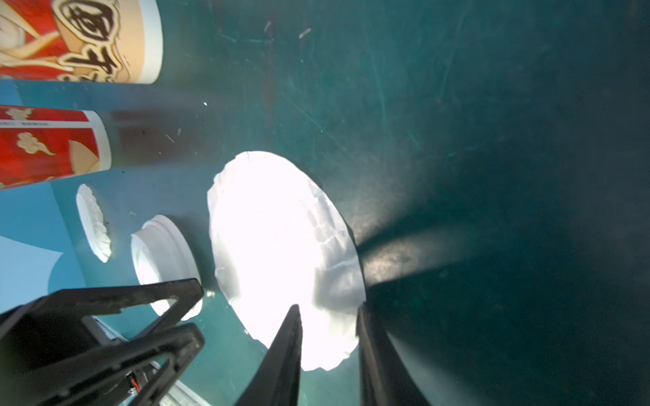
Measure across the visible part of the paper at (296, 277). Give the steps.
Physical span ≈ 11.4 cm
Opposite edges: (226, 165), (346, 357)
Apparent span = sqrt((346 - 226)^2 + (357 - 165)^2) = 226 px
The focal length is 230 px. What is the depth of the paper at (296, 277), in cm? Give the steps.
Depth = focal length * physical span / apparent span = 230 * 11.4 / 226 = 11.6 cm
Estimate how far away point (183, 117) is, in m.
0.149
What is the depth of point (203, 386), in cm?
23.3
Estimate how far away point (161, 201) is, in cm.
19.5
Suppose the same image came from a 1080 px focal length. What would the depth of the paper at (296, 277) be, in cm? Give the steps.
Depth = focal length * physical span / apparent span = 1080 * 11.4 / 226 = 54.5 cm
